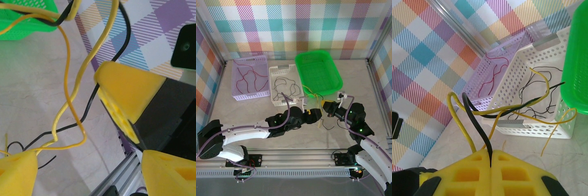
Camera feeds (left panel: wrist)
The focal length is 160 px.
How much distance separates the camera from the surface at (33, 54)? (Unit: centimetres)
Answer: 37.5 centimetres.
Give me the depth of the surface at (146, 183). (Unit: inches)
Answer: 3.6 inches.
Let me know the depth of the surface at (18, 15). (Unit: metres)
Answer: 0.357 metres.
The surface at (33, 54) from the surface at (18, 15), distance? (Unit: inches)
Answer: 3.7 inches.
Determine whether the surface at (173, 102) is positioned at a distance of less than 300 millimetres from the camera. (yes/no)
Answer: Yes.
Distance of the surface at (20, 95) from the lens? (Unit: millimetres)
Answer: 307 millimetres.
